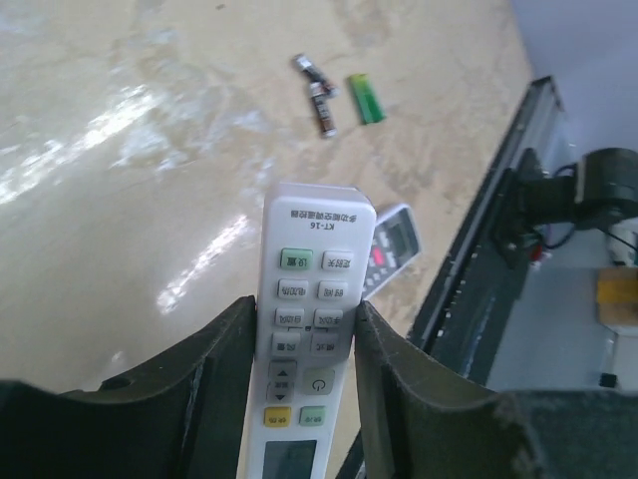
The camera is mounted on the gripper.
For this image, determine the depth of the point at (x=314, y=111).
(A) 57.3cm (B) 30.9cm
B

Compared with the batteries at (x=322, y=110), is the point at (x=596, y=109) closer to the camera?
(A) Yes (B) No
B

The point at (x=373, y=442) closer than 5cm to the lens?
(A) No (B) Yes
A

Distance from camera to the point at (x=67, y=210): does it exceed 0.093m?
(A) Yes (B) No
A

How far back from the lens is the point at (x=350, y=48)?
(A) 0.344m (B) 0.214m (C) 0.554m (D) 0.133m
A

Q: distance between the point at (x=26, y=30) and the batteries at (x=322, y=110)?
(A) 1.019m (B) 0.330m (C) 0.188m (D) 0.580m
C

